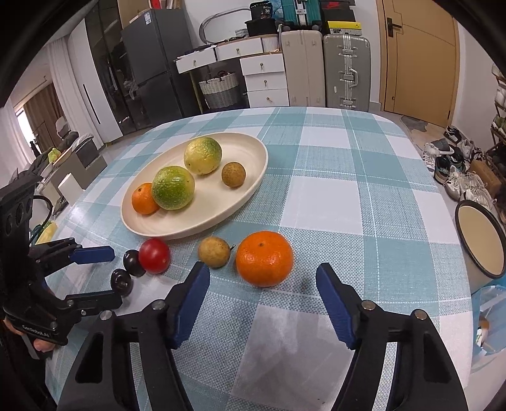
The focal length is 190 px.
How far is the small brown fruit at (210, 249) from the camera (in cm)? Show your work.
Physical size ~ 2.9 cm
Endpoints: (200, 242), (228, 261)
Size in pixels = sqrt((228 - 200)**2 + (261 - 242)**2) = 34 px
Depth = focal length * physical size / size in pixels = 190 * 2.9 / 34 = 16.2 cm
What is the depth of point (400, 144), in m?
0.265
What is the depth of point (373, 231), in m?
0.169
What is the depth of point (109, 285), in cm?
17.0
